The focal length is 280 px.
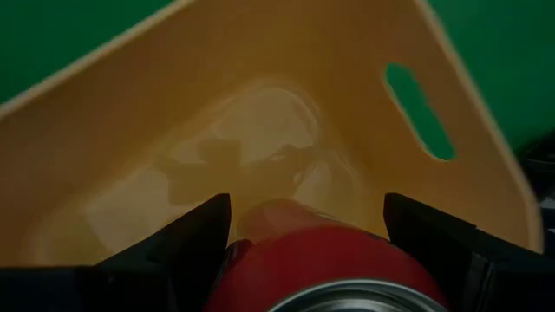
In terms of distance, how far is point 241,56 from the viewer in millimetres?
192

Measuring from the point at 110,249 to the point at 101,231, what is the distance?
1.5cm

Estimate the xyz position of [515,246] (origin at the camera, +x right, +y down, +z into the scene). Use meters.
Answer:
(0.054, 0.020, 0.063)

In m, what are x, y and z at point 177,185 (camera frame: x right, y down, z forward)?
(-0.078, 0.020, 0.215)

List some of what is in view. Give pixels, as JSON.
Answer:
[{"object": "red-orange soda can", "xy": [321, 252]}]

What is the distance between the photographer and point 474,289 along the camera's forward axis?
0.205 feet

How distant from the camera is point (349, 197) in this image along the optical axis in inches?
9.62

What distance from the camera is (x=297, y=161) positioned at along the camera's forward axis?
0.23m

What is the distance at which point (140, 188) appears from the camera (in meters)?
0.21

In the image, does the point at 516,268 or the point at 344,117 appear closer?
the point at 516,268

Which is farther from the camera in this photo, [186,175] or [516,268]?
[186,175]

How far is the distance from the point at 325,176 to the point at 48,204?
0.657 ft

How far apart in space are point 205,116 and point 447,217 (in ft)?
0.59

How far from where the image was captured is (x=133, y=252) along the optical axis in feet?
0.21

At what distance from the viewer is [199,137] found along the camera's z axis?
21.6 centimetres

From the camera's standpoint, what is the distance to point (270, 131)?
0.744 feet

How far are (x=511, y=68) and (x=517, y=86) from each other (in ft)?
0.06
